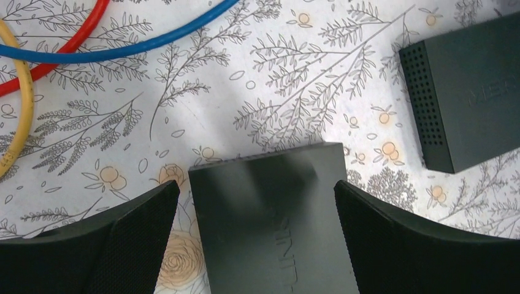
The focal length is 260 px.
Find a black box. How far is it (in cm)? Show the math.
Position in the image: (461, 65)
Edges: (458, 30), (489, 159)
Apparent size = sqrt((489 - 458)^2 + (159 - 30)^2) = 133 px
Real size: about 9.7 cm
Depth = focal length * real size / apparent size = 260 * 9.7 / 133 = 19.0 cm
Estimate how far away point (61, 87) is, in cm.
16.0
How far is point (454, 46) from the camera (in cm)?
18.5
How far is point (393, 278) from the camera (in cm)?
8.5
